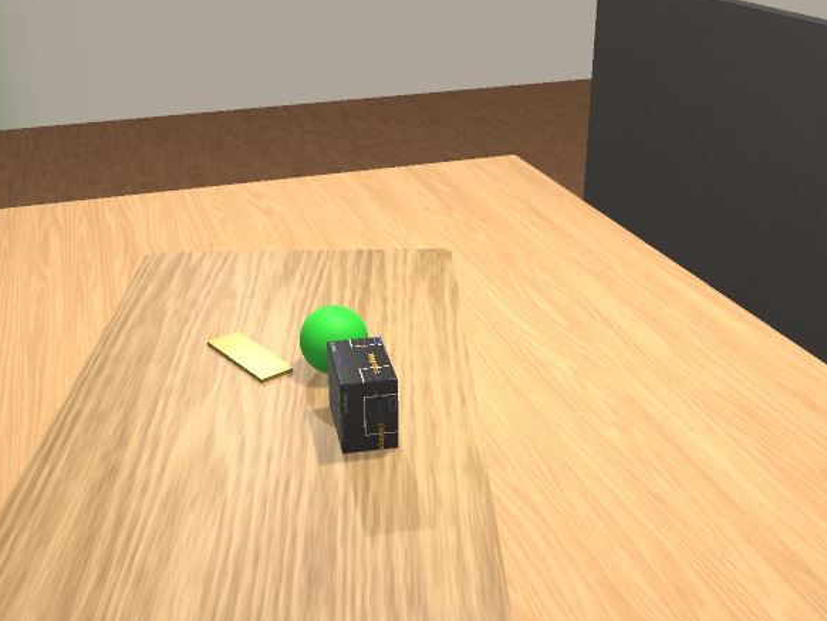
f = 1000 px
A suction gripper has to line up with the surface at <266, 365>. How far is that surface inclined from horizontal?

0 deg

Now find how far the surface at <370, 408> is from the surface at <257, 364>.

16 centimeters

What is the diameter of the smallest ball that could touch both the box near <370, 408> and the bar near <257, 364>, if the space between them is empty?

7 centimeters

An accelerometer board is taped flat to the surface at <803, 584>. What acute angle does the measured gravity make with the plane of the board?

90 deg

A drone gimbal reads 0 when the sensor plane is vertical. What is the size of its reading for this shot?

25 deg

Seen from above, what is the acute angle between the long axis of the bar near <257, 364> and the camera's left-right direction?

50 deg

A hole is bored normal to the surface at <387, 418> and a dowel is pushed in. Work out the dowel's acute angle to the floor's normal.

90 deg

